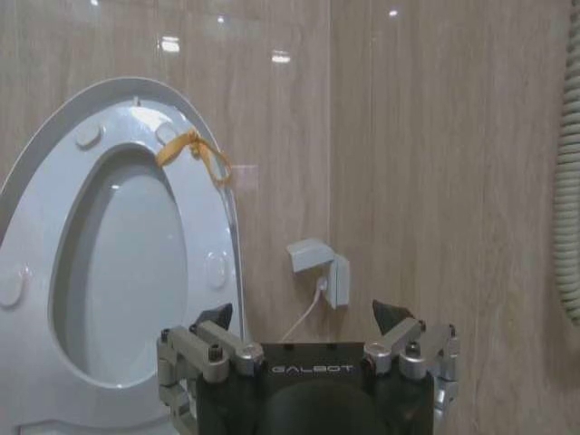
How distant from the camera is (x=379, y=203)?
636 millimetres

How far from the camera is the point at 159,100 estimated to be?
570 millimetres

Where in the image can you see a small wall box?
(338,282)

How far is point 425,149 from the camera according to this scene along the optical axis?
1.601ft

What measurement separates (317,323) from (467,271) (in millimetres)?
504

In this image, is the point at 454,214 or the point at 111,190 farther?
the point at 111,190

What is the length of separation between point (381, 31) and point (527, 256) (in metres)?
0.461

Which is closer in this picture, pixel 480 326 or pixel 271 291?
pixel 480 326

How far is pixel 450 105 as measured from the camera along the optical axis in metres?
0.432

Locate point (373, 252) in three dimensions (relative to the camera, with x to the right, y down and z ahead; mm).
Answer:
(181, 51, 656)

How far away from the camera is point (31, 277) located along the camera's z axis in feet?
1.434

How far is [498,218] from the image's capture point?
0.355 metres

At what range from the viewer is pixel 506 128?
346 mm

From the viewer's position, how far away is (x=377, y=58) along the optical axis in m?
0.645

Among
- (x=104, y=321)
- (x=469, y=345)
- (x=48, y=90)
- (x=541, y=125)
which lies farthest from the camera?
(x=48, y=90)

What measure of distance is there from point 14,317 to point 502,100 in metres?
0.691

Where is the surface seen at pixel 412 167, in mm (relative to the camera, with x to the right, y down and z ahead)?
(213, -73, 520)

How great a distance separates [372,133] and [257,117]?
0.338 m
